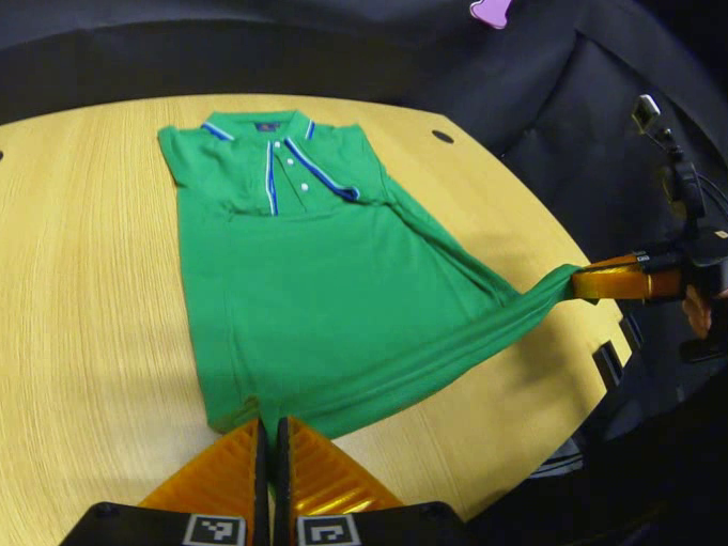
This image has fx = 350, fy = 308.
Q1. Depth estimate for the spot at pixel 194,97, please. Measure in metres. Roughly is fine.
A1. 0.46

Q2. Depth estimate for the spot at pixel 53,195, please. Measure in metres. Roughly is fine.
A2. 0.24

Q3. Depth estimate for the spot at pixel 346,391, please. Measure in metres. Roughly is fine.
A3. 0.21

Q4. Depth estimate for the spot at pixel 383,92, please. Measure in metres. Roughly is fine.
A4. 0.66

Q5. Depth estimate for the spot at pixel 432,315, please. Measure in metres. Roughly is fine.
A5. 0.31

Q6. Depth estimate for the spot at pixel 262,49, please. Measure in metres. Roughly is fine.
A6. 0.45

Q7. I'd like the distance from the camera to the spot at pixel 422,356. Measure in metres. Roughly is fine.
A7. 0.25

Q8. Calculate the distance from the spot at pixel 194,97 to the spot at pixel 383,92. Measure in metres. Roughly is fine.
A8. 0.40

